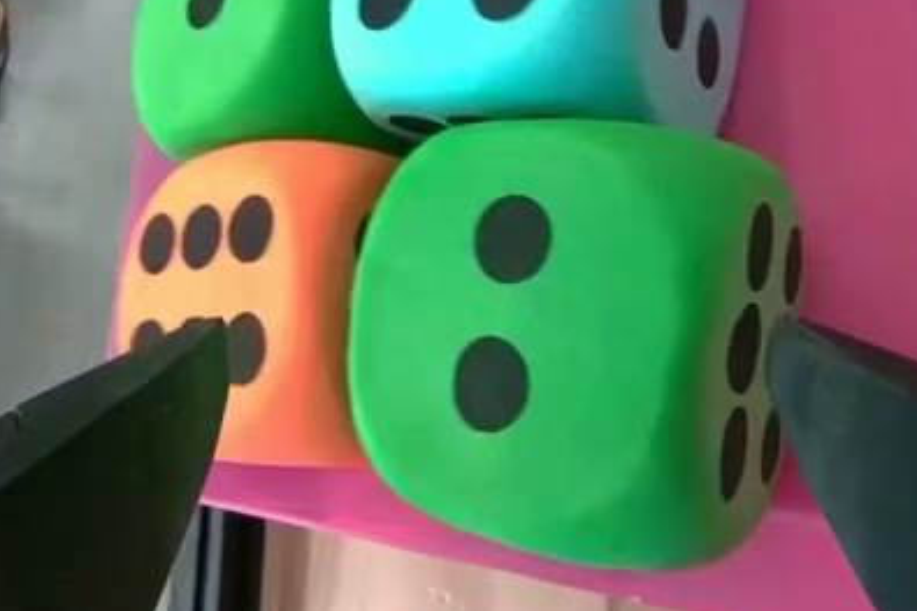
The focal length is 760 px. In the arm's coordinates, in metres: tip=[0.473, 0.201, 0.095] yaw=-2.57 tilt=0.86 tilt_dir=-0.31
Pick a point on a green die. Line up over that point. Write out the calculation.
Green die: at (579, 275)
Going straight down, the gripper lands at: (581, 357)
Gap right in the image ≈ 0.001 m
Gap up in the image ≈ 0.014 m
Image right, in the arm's axes = (cos(yaw), sin(yaw)) = (cos(-2.57), sin(-2.57)) = (-0.841, -0.541)
Image up, in the arm's axes = (-sin(yaw), cos(yaw)) = (0.541, -0.841)
Move = gap right × image right + gap up × image up = 0.001 × (-0.841, -0.541) + 0.014 × (0.541, -0.841) = (0.007, -0.012) m
Target = tip + move = (0.473, 0.201) + (0.007, -0.012) = (0.480, 0.189) m
Distance to move = √(0.007² + (-0.012)²) = 0.014 m
Already lined up (within 0.02 m)? 0.014 < 0.02, so yes
